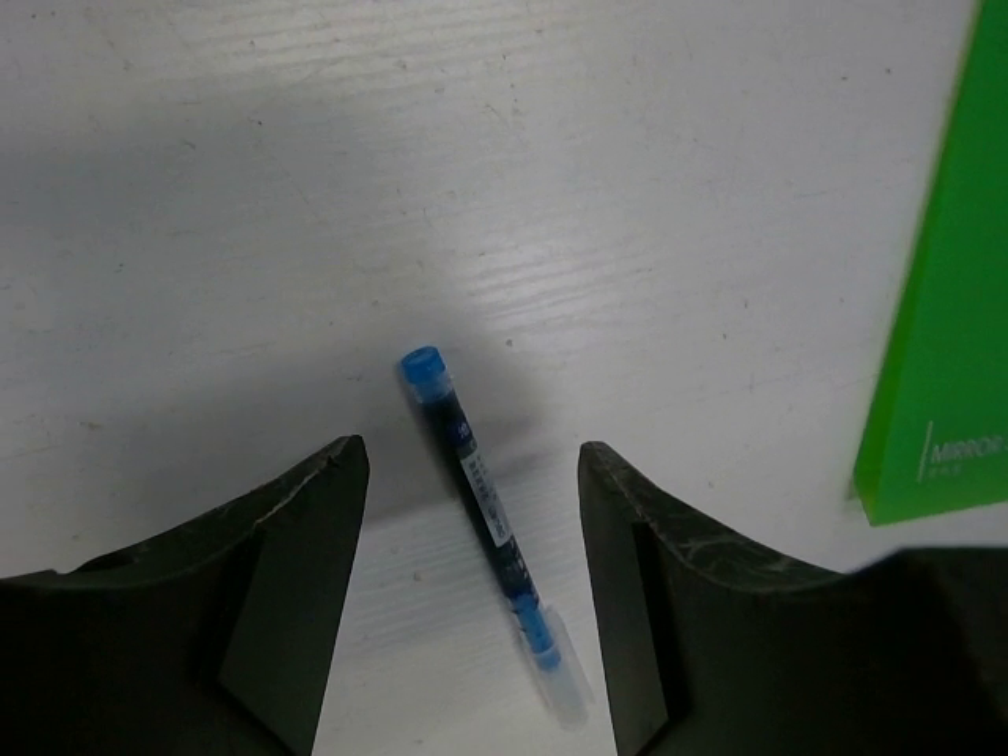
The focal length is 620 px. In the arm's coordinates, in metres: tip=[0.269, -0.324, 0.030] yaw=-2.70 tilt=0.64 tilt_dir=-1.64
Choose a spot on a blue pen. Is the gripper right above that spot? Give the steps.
Blue pen: pixel (561, 681)
Going straight down, the gripper lands at: (462, 442)
Offset right in the picture: about 0.035 m
Offset up in the picture: about -0.097 m
Picture right, in the arm's axes = (cos(yaw), sin(yaw)) = (cos(-2.70), sin(-2.70)) = (-0.904, -0.427)
Picture up, in the arm's axes = (-sin(yaw), cos(yaw)) = (0.427, -0.904)
Move = offset right * picture right + offset up * picture up = 0.035 * (-0.904, -0.427) + (-0.097) * (0.427, -0.904) = (-0.073, 0.073) m
New position = tip + move = (0.269, -0.324) + (-0.073, 0.073) = (0.196, -0.251) m
Length of the move = sqrt((-0.073)^2 + 0.073^2) = 0.103 m
Lined up (within 0.02 m)? 0.103 >= 0.02, so no
